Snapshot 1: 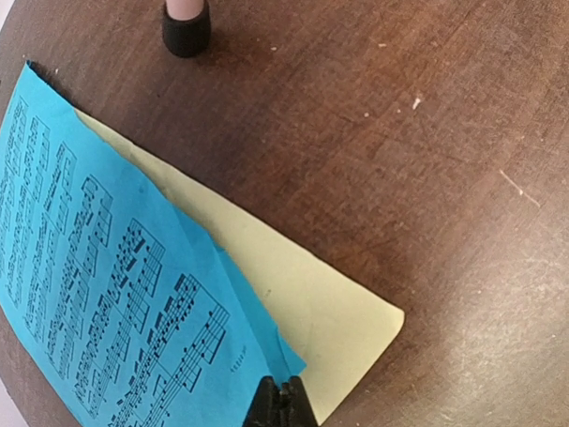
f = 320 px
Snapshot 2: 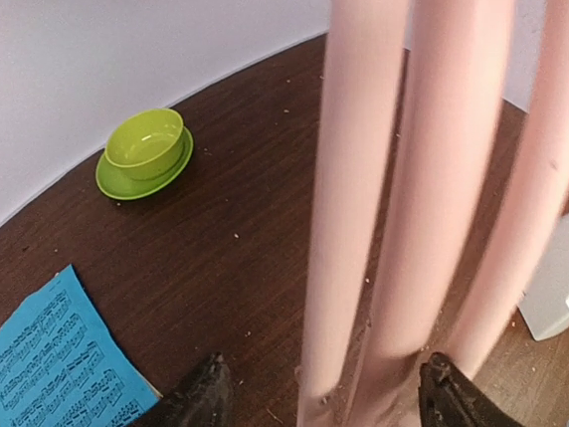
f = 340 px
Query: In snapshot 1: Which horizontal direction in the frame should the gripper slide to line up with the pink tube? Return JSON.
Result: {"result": "left"}
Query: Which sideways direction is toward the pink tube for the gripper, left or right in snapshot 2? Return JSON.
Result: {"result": "right"}
